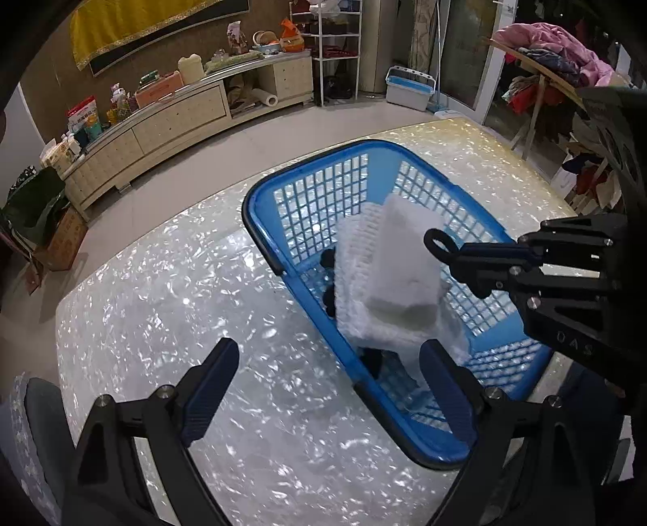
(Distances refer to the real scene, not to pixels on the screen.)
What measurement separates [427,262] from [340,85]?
5.908ft

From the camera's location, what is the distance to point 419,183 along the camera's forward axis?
23.2 centimetres

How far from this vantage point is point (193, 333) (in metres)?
0.267

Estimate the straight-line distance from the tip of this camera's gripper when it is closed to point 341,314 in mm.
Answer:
60

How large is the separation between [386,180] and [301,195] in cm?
10.1

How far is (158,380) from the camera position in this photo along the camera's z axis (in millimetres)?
234

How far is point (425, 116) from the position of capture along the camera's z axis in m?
1.408

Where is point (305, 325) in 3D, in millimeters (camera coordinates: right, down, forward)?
(-25, 62, 274)

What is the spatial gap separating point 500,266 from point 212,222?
371 millimetres

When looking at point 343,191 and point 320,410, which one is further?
point 343,191

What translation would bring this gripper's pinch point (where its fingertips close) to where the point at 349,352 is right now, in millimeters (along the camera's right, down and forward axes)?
(12, 10, 1)

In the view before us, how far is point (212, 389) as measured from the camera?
0.083 meters

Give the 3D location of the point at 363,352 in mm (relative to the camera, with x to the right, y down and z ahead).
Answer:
(36, 82, 236)

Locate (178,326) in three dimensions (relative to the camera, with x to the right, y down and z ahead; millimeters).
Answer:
(-189, 71, 270)

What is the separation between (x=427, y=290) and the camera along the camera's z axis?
0.575 feet

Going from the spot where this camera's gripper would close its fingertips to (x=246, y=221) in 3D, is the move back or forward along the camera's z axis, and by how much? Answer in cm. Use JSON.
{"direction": "forward", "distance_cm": 5.0}

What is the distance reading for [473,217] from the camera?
0.634 ft

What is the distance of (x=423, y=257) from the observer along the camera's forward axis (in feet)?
0.593

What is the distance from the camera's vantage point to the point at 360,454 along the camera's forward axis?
7.96 inches

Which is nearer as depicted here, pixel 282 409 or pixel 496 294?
pixel 496 294

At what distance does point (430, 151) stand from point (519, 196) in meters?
0.221

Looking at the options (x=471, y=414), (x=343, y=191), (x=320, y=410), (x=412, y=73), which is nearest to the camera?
(x=471, y=414)

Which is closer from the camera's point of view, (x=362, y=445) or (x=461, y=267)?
(x=461, y=267)

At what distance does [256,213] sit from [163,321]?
0.707 ft

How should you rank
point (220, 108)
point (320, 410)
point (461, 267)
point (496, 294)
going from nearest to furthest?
point (461, 267)
point (496, 294)
point (320, 410)
point (220, 108)

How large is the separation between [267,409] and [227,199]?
0.320 m

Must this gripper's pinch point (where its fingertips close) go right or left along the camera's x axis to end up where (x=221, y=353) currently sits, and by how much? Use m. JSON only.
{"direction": "left", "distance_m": 0.046}
